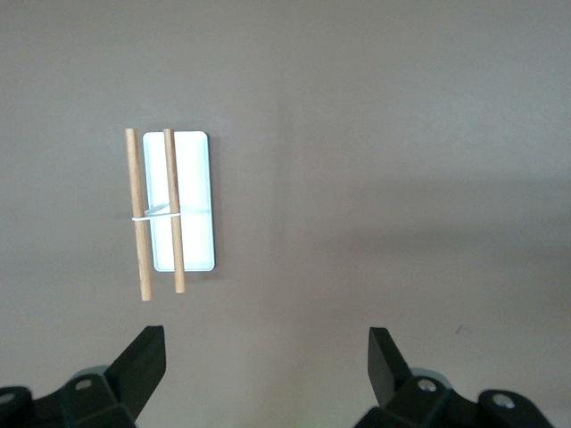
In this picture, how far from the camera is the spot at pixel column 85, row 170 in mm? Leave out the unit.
585
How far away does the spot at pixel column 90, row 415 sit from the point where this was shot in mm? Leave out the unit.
94
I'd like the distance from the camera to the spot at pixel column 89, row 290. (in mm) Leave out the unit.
622
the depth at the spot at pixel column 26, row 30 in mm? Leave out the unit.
547
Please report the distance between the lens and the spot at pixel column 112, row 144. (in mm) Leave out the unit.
577
